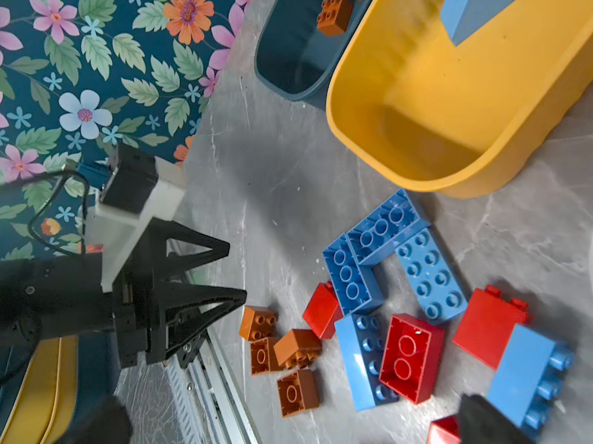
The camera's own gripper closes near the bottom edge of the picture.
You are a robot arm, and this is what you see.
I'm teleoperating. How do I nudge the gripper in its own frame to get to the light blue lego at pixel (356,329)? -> Right: 2.2 inches, down: 3.9 inches, forward: 5.5 inches.
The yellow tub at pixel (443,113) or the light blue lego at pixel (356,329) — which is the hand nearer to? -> The light blue lego.
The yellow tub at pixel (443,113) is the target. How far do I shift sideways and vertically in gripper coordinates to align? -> Right: 5.1 inches, up: 1.6 inches.
